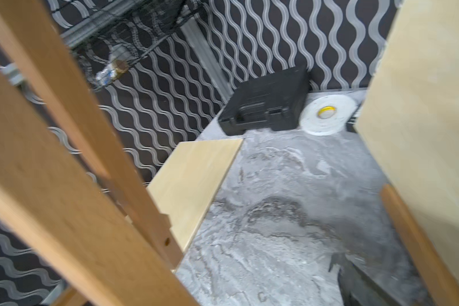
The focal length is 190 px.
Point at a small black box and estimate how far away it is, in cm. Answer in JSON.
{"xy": [267, 101], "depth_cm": 49.8}
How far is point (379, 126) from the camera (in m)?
0.27
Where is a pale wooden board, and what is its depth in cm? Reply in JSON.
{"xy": [184, 186], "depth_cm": 54.2}
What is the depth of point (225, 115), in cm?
55.9
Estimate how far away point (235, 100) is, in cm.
58.5
